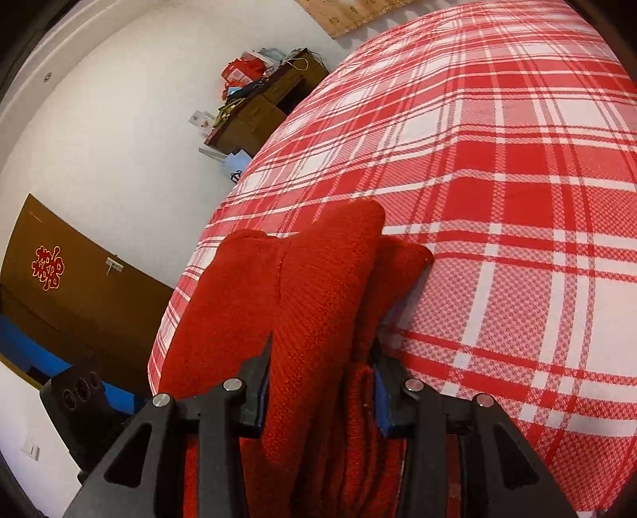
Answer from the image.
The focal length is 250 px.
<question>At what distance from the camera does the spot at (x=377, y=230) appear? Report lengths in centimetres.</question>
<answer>10.5 cm, roughly.</answer>
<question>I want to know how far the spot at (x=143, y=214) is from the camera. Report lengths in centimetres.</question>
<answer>Close to 153.4 cm.</answer>
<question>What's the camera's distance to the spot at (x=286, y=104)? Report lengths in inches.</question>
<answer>Around 67.3 in.</answer>
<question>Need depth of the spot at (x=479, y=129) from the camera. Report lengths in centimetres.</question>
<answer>12.7 cm.</answer>
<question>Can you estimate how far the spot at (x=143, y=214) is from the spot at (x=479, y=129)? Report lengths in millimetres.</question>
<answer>Somewhere around 2118 mm.</answer>
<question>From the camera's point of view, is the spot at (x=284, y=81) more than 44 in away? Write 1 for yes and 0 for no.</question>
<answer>1</answer>
